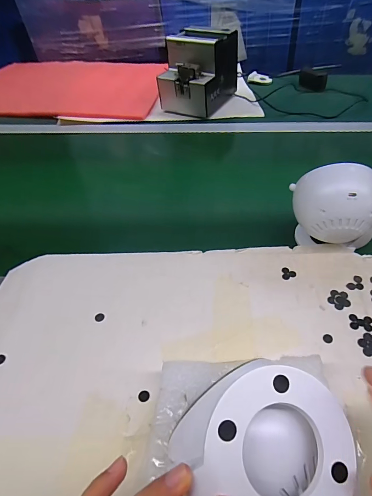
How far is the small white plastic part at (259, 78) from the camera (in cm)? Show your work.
Edges: (247, 76), (272, 80)
Actual span: about 7.4 cm
Span in the image = sqrt((272 - 247)^2 + (80 - 76)^2) = 25 px
Focal length: about 310 px
Distance = focal length * actual span / span in the image = 310 * 7.4 / 25 = 91.8 cm
